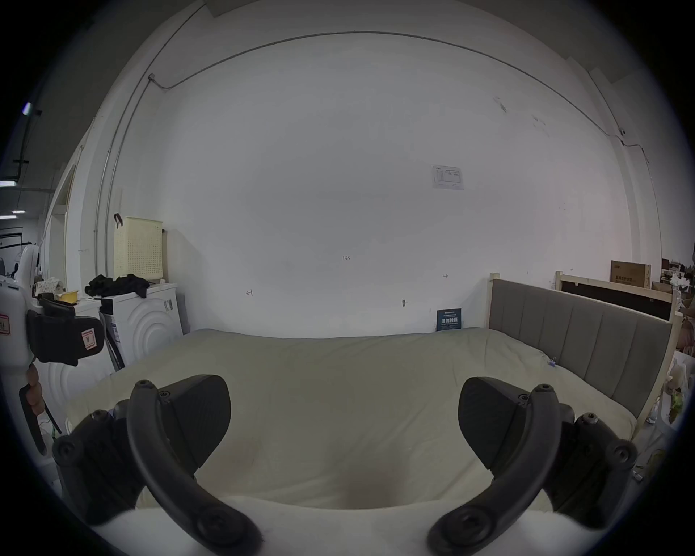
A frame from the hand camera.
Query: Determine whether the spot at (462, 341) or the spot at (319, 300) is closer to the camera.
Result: spot at (462, 341)
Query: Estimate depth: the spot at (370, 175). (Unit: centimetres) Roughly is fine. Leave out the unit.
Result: 115
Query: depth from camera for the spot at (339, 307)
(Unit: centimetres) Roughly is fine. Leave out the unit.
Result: 122
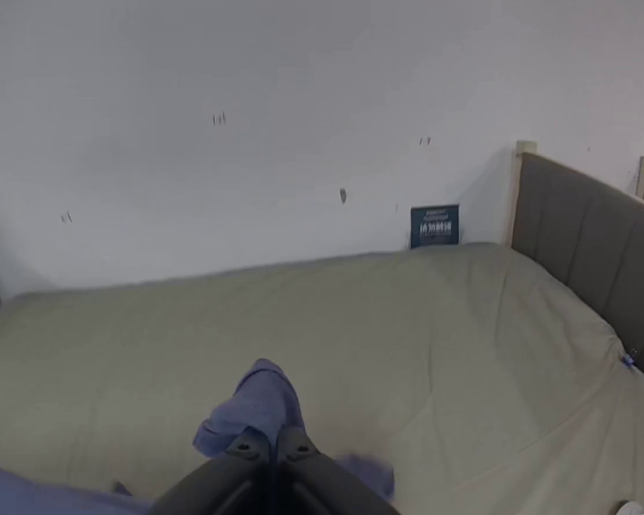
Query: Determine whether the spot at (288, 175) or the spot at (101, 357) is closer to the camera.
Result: spot at (101, 357)
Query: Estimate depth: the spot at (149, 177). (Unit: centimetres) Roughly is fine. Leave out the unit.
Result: 94
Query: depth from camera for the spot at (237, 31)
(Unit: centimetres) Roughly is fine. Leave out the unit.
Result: 79
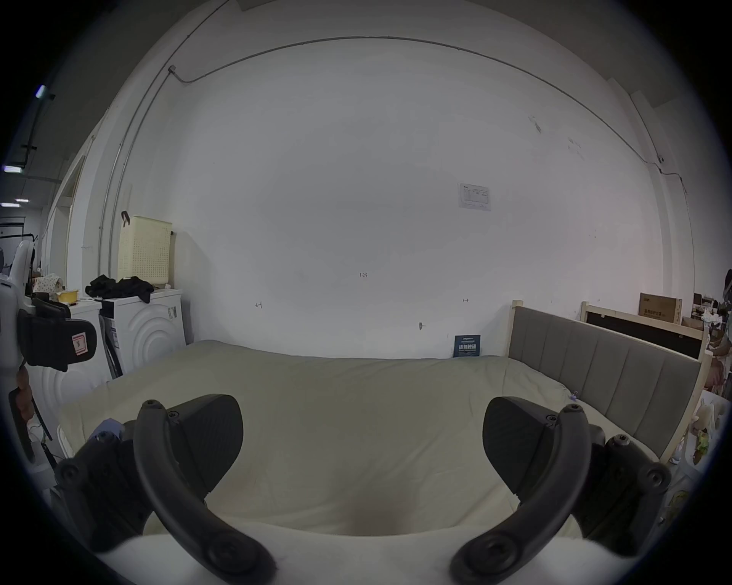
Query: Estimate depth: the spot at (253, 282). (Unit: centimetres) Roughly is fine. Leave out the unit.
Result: 122
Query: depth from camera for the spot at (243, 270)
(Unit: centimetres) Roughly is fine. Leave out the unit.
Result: 121
